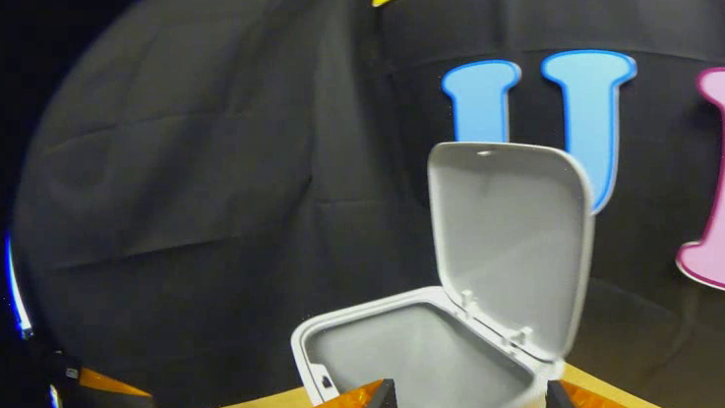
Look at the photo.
Out of the small grey plastic desktop bin at (442,390) and the point at (672,92), the one further from the camera is the small grey plastic desktop bin at (442,390).
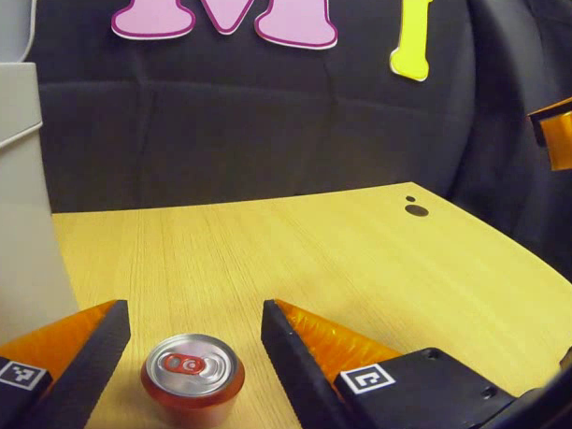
Out of the point at (35,58) and the point at (285,80), the one further from the camera is the point at (285,80).
